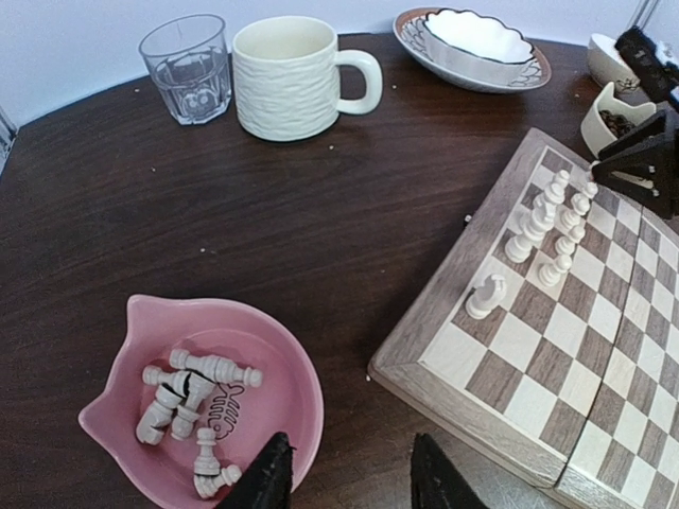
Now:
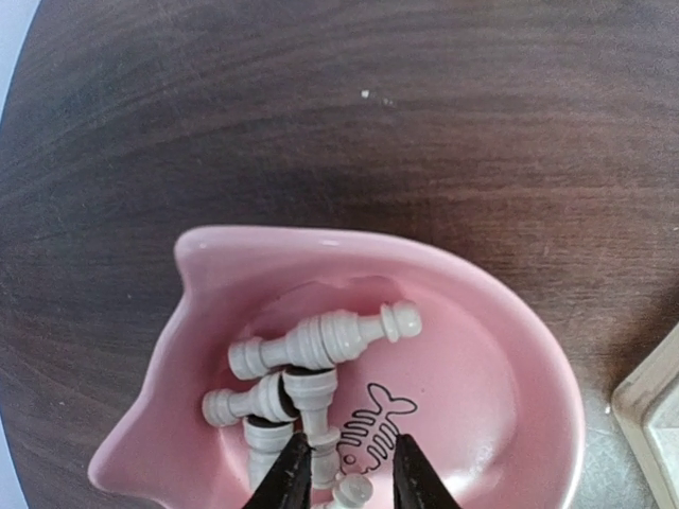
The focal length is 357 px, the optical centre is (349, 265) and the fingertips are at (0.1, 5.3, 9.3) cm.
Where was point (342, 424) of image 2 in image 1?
[209, 407]
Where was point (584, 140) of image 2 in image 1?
[313, 245]
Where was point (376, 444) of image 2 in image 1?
[228, 415]
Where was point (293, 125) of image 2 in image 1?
[169, 270]
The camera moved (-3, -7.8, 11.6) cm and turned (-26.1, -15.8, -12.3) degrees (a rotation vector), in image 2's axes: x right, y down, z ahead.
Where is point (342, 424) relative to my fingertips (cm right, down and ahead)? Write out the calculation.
Same point in image 1: (209, 407)
Lens distortion: noticeable, but triangulation still works here
Corrected for the turn = (209, 407) rotated by (26.1, 15.8, 12.3) degrees = (312, 215)
Disparity in y = 215 - 424 = -209 px
Pixels from centre = 215 - 265 = -50 px
Depth = (focal length * move down - pixels from centre * move ahead) / disparity = (357 * (-7.8) - (-50) * 11.6) / (-209) = (-2784.6 - (-580)) / (-209) = -2204.6 / (-209) = 10.5 cm
Right of the camera ≈ -0.2 cm
Down from the camera ≈ 5.0 cm
Offset = (right, down, depth) - fingertips = (-0.2, 5.0, 10.5) - (0.1, 5.3, 9.3) = (-0.3, -0.3, 1.2) cm
Would the fingertips close on that exact spot? maybe
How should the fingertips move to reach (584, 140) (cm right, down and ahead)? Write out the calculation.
Same point in image 1: (313, 245)
Lens distortion: too large to triangulate
Depth ≈ 10.9 cm
Right of the camera ≈ 8.8 cm
Down from the camera ≈ -4.7 cm
Offset = (right, down, depth) - fingertips = (8.8, -4.7, 10.9) - (0.1, 5.3, 9.3) = (8.7, -10.0, 1.6) cm
Would the fingertips close on that exact spot? no
